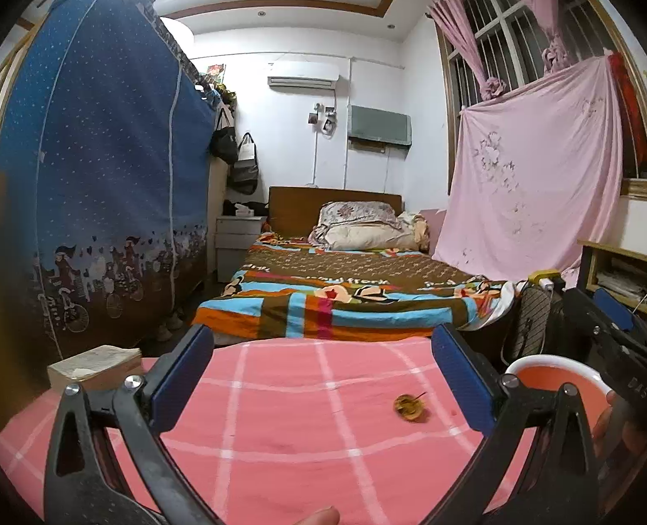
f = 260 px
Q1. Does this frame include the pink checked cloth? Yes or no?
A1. yes

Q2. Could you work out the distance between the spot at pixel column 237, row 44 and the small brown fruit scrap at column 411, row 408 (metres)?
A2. They're about 3.57 m apart.

